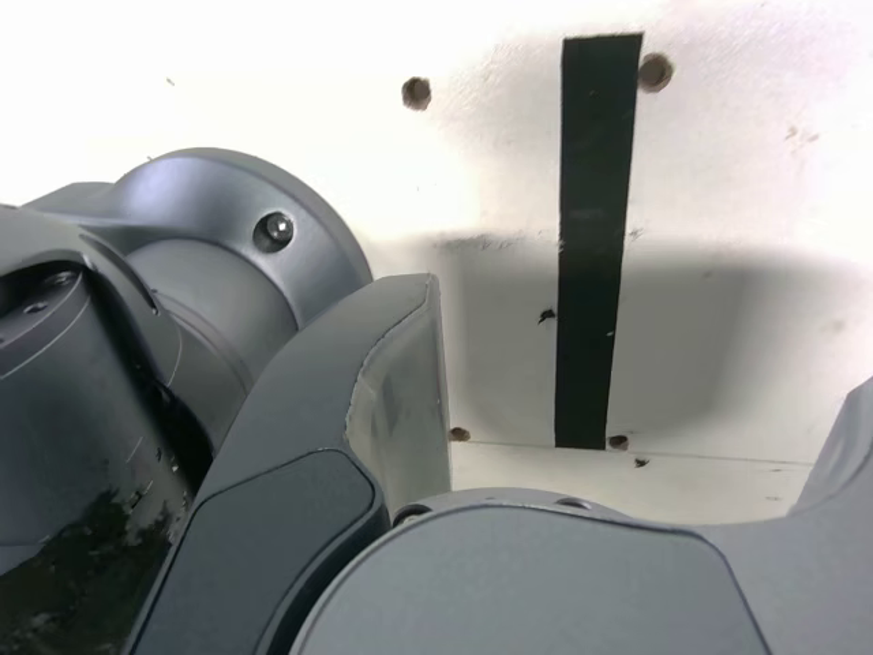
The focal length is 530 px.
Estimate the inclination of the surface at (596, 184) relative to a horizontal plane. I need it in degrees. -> 0°
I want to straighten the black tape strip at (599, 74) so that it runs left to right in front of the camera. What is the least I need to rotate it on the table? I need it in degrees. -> 84°
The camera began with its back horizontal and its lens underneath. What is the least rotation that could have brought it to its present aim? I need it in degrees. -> 36°
